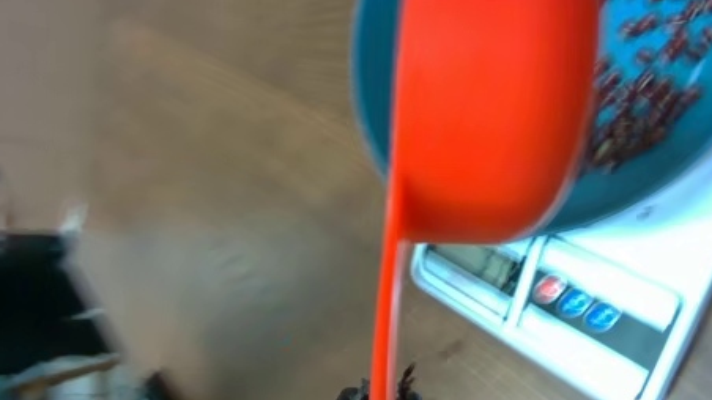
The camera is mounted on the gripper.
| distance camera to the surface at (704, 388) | 20.8cm |
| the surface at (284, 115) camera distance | 46.2cm |
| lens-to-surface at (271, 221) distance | 46.4cm |
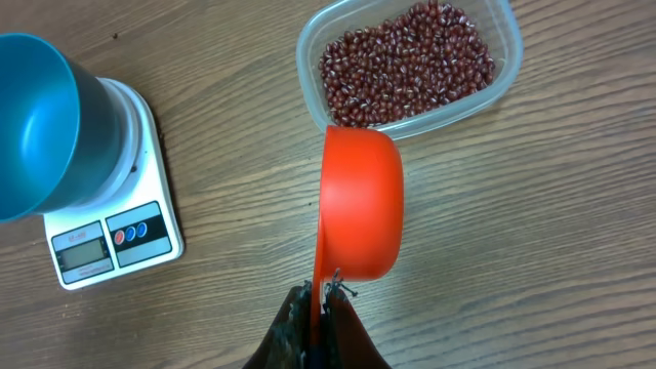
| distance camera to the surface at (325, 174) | 10.2cm |
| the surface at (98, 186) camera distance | 32.0cm |
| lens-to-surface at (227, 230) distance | 34.3cm |
